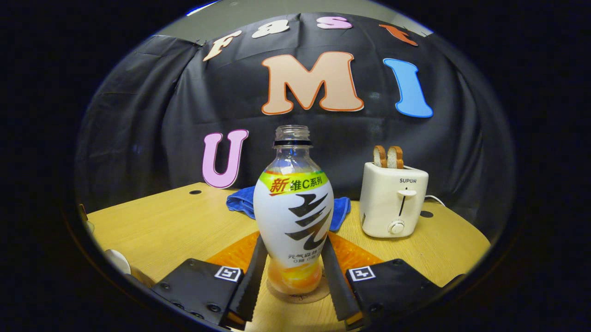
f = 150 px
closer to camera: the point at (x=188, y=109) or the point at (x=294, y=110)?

point at (x=294, y=110)

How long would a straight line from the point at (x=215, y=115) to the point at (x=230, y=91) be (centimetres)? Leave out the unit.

16.8

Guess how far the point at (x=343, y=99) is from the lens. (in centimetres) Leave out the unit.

48.0

